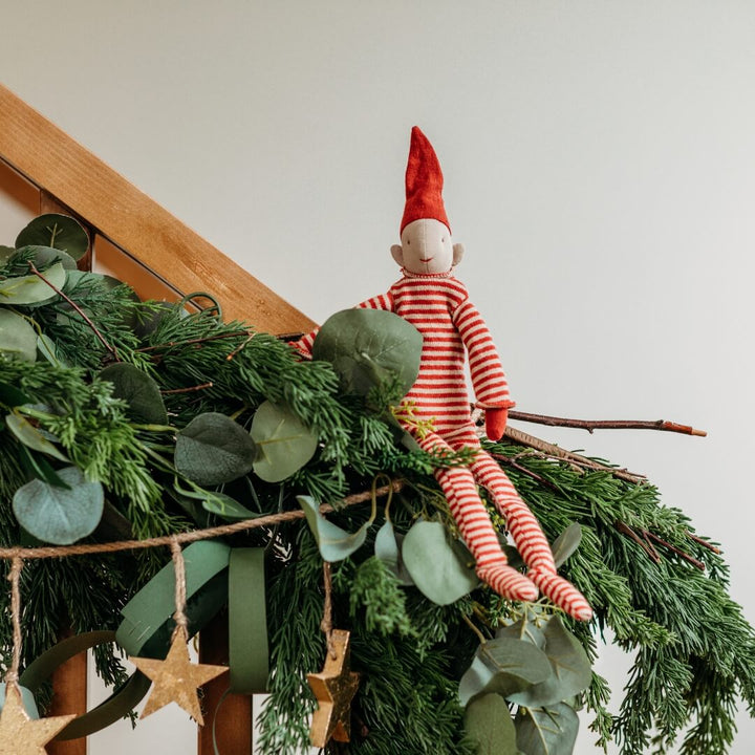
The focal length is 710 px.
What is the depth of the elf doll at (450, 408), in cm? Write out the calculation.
Edge pixels: (412, 128), (580, 620)
Actual size: about 39.4 cm
Apparent size = sqrt((580 - 412)^2 + (620 - 128)^2) = 520 px
Distance from the camera = focal length * actual size / apparent size = 710 * 39.4 / 520 = 53.8 cm
